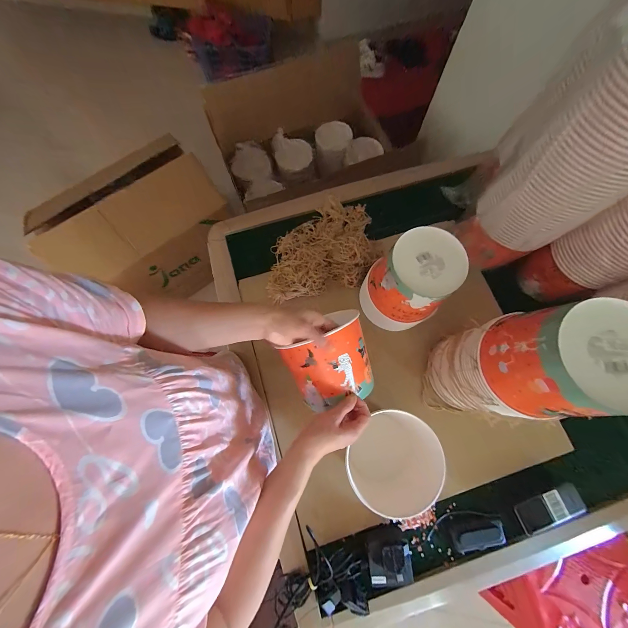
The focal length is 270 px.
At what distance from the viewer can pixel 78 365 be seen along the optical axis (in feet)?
0.714

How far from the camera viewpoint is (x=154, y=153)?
1.087m

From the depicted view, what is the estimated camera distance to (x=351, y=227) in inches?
27.60

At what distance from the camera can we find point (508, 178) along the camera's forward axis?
1.540 feet

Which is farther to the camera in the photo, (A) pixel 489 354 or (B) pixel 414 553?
(B) pixel 414 553

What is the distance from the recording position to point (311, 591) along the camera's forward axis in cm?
49.8

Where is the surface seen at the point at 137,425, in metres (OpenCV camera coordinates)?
(-0.153, 0.097, 0.235)

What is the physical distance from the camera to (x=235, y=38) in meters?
1.808

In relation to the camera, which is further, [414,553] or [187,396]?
[414,553]

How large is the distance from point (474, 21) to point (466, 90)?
0.652 feet

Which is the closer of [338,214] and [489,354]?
[489,354]

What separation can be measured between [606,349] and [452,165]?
2.058 feet

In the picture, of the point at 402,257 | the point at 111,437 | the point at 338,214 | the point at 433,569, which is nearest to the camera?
the point at 111,437

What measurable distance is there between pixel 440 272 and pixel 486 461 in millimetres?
426

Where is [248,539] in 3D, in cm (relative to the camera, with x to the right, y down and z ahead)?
(-8.2, 28.3, 34.0)

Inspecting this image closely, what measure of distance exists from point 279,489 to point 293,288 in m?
0.416

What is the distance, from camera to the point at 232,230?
28.38 inches

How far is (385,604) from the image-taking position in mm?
507

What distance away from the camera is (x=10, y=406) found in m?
0.170

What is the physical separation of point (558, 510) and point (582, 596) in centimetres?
41.5

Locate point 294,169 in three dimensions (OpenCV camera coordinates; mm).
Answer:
(-85, -630, 1179)

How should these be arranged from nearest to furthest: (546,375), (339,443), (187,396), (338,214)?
1. (187,396)
2. (546,375)
3. (339,443)
4. (338,214)

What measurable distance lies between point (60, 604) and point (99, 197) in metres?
1.252
